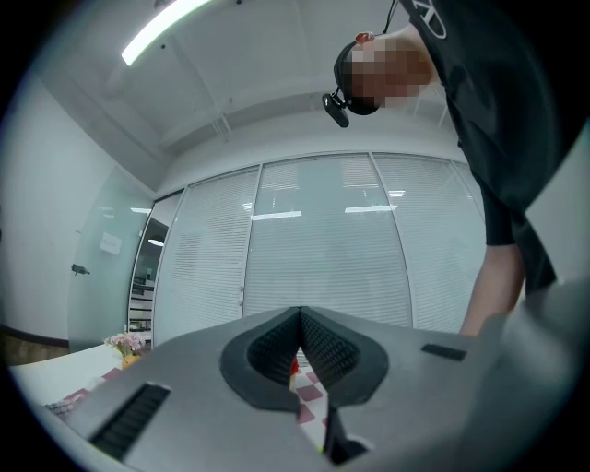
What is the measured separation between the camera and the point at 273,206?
1.097 metres

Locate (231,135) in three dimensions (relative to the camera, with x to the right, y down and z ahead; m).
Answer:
(-0.910, -1.447, 1.630)

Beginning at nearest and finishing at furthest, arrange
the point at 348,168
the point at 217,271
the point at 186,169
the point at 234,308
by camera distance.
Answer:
the point at 234,308, the point at 217,271, the point at 348,168, the point at 186,169

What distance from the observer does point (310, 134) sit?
4.425 ft

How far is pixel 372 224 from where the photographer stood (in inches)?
34.98

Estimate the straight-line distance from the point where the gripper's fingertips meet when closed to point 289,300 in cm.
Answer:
78.7

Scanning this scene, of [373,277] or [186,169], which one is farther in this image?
[186,169]

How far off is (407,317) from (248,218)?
132.5 centimetres

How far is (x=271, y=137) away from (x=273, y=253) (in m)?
1.416

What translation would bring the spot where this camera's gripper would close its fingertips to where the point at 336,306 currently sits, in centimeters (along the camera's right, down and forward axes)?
(23.0, 35.7, 64.4)

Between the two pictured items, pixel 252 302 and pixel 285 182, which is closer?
pixel 252 302

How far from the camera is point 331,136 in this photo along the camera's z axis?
1271 millimetres

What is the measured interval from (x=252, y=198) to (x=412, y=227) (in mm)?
1298

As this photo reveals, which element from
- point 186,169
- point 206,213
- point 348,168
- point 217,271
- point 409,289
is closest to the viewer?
point 409,289

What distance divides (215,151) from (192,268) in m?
1.622

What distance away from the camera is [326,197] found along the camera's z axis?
1.030 metres

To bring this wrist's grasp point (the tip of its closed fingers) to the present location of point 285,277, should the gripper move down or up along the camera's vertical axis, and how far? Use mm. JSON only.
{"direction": "down", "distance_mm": 205}

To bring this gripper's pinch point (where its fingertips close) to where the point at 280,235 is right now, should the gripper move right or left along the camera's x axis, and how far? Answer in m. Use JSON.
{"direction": "left", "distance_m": 0.115}

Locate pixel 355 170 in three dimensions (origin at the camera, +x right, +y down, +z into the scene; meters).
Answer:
(0.515, -0.578, 1.079)

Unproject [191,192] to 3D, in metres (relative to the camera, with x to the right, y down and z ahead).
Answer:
(-1.292, -0.557, 1.447)

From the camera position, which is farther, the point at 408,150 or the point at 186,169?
the point at 186,169

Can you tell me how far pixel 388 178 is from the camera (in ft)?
3.268

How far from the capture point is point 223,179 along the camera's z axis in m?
1.386

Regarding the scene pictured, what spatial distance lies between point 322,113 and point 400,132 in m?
1.034

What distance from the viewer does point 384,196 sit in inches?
37.20

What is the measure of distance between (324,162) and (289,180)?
14.37 inches

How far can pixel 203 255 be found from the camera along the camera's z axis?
1066mm
